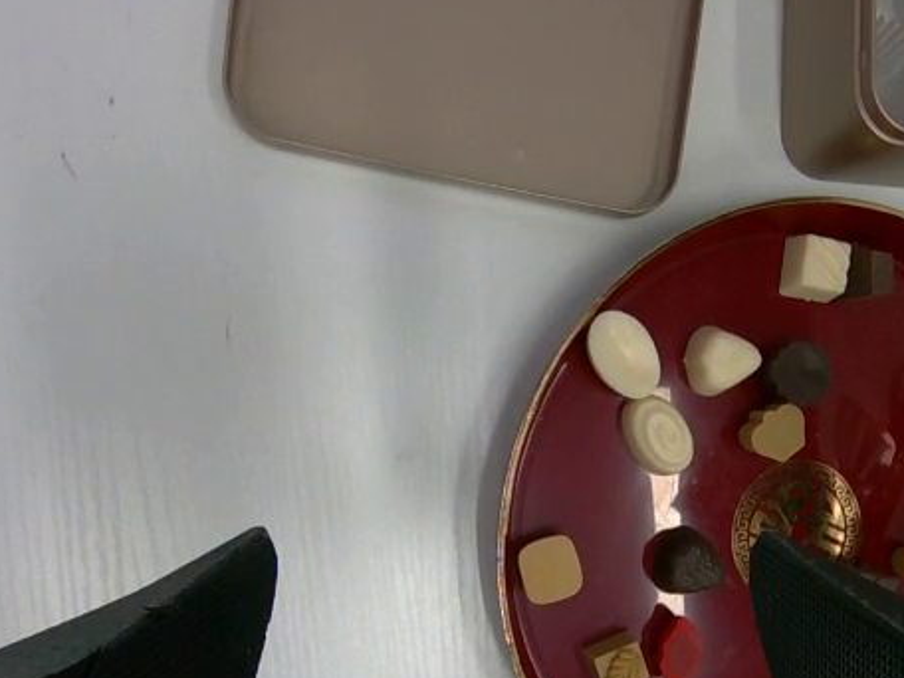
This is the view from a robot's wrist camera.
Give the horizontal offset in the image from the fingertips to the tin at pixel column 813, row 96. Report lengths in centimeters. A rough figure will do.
right 13 cm
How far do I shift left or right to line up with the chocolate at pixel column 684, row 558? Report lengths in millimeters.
right 72 mm
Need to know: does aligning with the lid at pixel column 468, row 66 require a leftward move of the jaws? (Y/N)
Y
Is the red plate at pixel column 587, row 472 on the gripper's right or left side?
right
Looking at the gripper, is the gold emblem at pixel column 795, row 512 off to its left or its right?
right
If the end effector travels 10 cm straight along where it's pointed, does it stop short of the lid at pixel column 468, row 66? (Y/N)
Y
